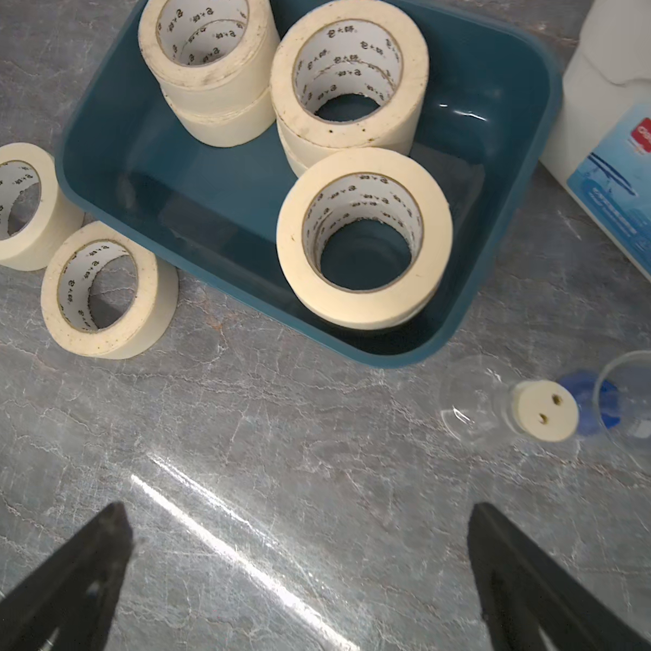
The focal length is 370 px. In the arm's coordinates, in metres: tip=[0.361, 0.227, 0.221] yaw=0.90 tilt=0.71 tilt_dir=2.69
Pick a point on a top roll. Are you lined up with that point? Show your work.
Top roll: pixel (353, 48)
Spot straight below the gripper: (345, 446)
Gap right in the image: about 0.017 m
Gap up in the image: about 0.287 m
Image right, in the arm's axes = (cos(yaw), sin(yaw)) = (cos(0.90), sin(0.90)) = (0.622, 0.783)
Image up, in the arm's axes = (-sin(yaw), cos(yaw)) = (-0.783, 0.622)
Move = gap right * image right + gap up * image up = 0.017 * (0.622, 0.783) + 0.287 * (-0.783, 0.622) = (-0.214, 0.192) m
Target = tip + move = (0.361, 0.227) + (-0.214, 0.192) = (0.147, 0.419) m
Length of the move = sqrt((-0.214)^2 + 0.192^2) = 0.288 m
Lined up (within 0.02 m)? 0.288 >= 0.02, so no
